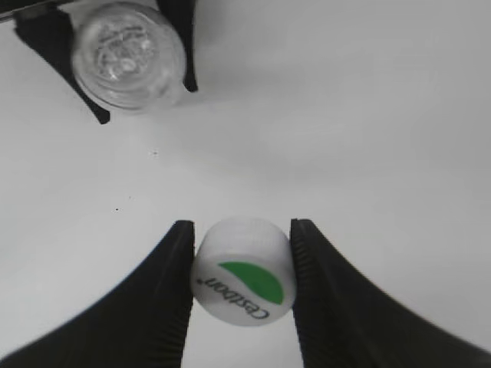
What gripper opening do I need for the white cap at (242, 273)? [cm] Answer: Roughly 2.7 centimetres
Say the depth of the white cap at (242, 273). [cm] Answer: Roughly 9.6 centimetres
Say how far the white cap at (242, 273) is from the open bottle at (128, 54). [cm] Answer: Roughly 14.4 centimetres
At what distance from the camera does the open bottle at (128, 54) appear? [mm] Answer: Roughly 195 millimetres
